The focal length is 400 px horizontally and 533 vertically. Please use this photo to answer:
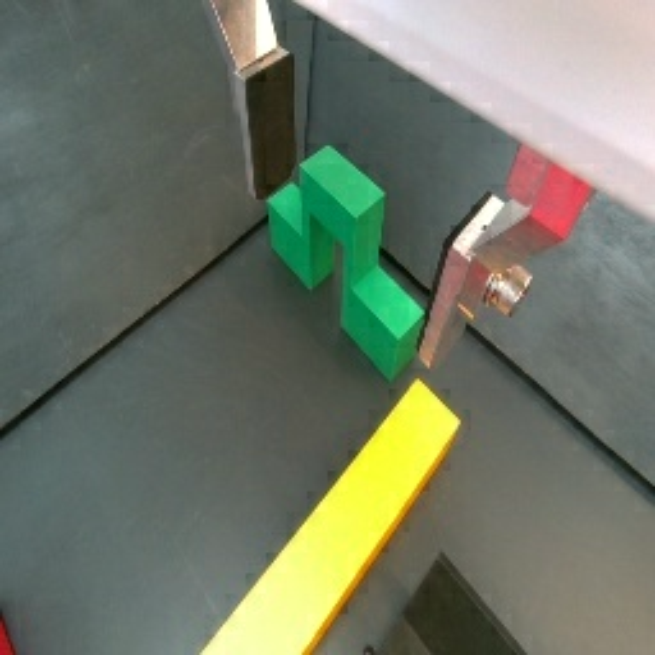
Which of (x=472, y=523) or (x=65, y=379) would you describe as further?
(x=65, y=379)

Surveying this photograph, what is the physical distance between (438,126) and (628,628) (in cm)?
29.7

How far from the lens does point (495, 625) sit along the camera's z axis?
0.216m

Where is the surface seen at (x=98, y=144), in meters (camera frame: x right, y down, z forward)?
(-0.183, -0.115, 0.328)

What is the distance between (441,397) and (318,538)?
14.1cm

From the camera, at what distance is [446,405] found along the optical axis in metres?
0.320

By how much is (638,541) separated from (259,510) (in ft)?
0.854

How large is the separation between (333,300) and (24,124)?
26.6 centimetres

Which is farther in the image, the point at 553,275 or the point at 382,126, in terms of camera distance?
the point at 382,126

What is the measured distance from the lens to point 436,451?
26.3cm

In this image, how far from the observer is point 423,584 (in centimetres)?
23.6

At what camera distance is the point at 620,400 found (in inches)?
11.51

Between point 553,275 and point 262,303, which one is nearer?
point 553,275

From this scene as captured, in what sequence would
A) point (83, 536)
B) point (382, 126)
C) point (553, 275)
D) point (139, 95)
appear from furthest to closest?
point (382, 126)
point (139, 95)
point (553, 275)
point (83, 536)

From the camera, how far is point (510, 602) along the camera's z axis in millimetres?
254

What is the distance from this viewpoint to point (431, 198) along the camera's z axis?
0.359 meters

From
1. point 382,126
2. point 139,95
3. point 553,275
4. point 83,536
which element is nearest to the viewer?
point 83,536

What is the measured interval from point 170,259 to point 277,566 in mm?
230

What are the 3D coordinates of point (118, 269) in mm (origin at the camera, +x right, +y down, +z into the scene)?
(-172, -39, 342)

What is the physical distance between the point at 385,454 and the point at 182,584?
0.147 m

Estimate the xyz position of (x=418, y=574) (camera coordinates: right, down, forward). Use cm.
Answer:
(6.5, 12.1, 26.2)

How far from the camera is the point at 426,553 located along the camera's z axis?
0.879ft

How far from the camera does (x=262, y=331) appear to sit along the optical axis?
1.161 ft
